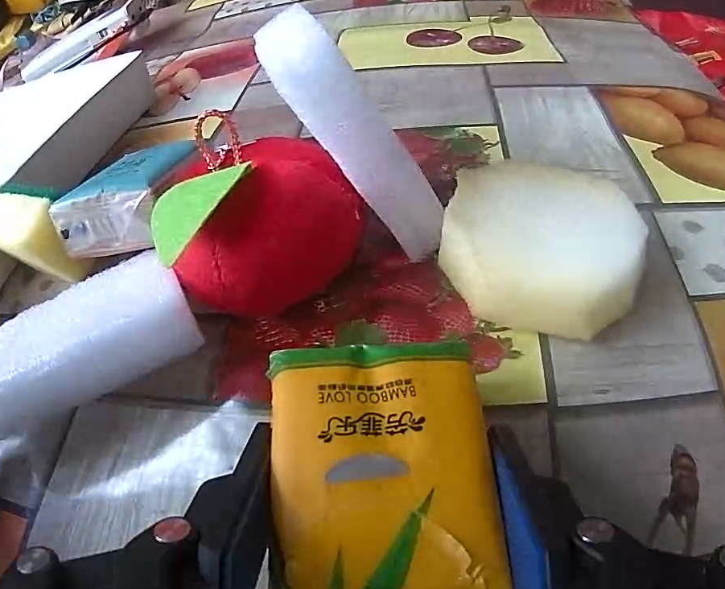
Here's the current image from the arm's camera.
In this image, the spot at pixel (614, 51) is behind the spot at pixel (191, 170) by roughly 127 mm.
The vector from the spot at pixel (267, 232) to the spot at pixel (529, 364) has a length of 87 mm.
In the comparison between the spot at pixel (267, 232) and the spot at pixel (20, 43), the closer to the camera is the spot at pixel (267, 232).
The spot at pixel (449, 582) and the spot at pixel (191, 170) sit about 149 mm from each other.
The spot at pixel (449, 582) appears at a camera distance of 82 mm.
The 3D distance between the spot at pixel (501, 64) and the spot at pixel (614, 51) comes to 94 mm.
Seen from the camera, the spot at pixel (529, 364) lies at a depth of 140 mm.
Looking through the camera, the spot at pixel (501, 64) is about 285 mm away.
